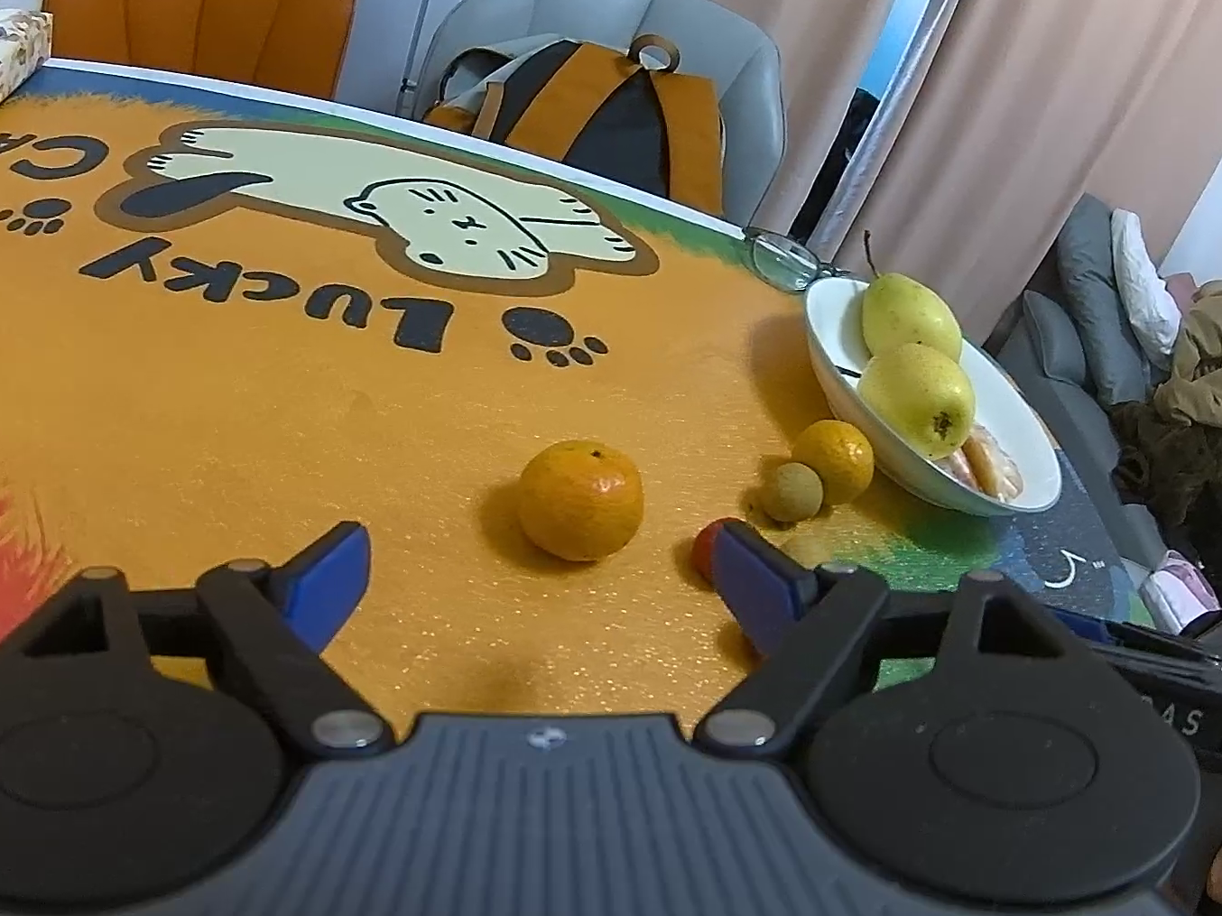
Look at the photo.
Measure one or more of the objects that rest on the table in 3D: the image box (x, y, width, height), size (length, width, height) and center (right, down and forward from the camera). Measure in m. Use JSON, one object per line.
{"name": "small yellow orange fruit", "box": [517, 440, 126, 121], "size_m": [0.040, 0.025, 0.036], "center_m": [-0.013, 0.019, 0.227]}

